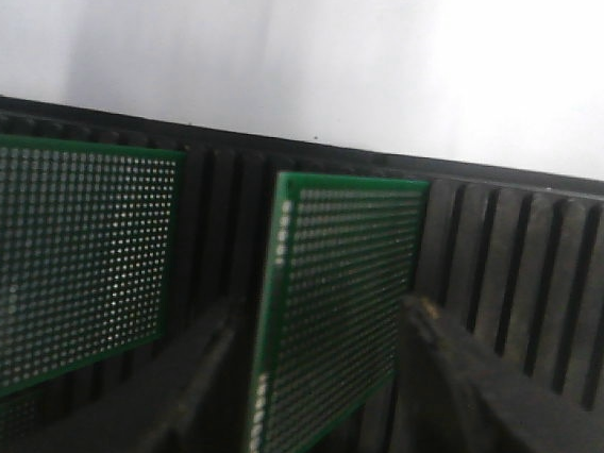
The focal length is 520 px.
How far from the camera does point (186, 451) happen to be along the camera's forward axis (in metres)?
0.075

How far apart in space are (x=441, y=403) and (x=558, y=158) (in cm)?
12.2

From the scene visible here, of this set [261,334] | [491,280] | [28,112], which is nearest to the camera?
[261,334]

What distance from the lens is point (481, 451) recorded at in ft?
0.260

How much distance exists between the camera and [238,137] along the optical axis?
189 millimetres

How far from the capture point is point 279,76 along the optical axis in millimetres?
195

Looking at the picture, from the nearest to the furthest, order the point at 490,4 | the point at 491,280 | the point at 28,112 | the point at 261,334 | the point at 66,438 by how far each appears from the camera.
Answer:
the point at 66,438
the point at 261,334
the point at 491,280
the point at 490,4
the point at 28,112

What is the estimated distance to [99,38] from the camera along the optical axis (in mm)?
204

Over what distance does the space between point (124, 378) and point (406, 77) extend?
14.2cm

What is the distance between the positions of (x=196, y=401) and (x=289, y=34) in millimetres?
151

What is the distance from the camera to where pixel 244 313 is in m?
0.108

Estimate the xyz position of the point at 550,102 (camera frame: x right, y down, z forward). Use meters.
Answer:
(0.087, -0.044, 0.181)

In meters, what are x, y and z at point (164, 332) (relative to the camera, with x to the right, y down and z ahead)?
(-0.044, 0.034, 0.171)

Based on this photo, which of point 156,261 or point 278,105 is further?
point 278,105

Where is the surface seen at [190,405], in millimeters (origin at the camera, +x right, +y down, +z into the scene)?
(-16, 26, 78)

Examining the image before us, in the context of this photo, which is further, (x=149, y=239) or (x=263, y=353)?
(x=149, y=239)

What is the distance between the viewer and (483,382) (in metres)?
0.084

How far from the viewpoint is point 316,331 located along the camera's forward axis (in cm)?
11.0

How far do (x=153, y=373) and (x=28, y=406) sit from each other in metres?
0.116

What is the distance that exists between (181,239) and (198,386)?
3.56 inches

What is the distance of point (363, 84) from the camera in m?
0.190

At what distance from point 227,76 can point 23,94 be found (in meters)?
0.082

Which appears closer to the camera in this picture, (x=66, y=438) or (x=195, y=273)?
(x=66, y=438)
